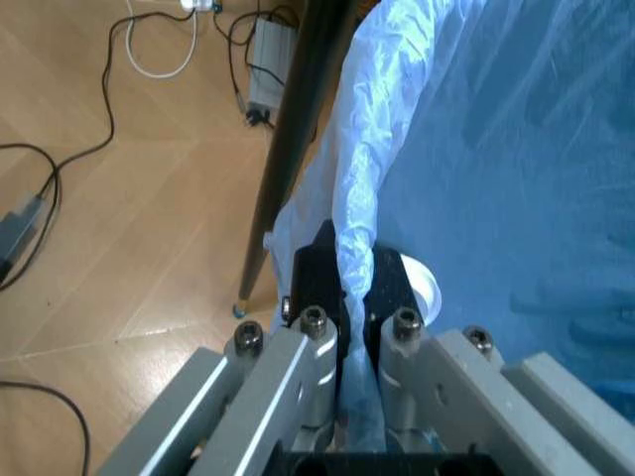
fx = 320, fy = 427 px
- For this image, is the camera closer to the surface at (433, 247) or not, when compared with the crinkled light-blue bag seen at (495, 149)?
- No.
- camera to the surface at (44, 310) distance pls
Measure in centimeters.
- 71.9 centimeters from the camera.
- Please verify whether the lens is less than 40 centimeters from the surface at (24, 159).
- No.
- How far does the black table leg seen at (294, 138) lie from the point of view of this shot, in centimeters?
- About 39.2 centimeters from the camera.
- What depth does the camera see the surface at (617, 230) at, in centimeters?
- Roughly 18.7 centimeters from the viewpoint.
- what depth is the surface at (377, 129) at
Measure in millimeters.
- Roughly 110 millimeters.
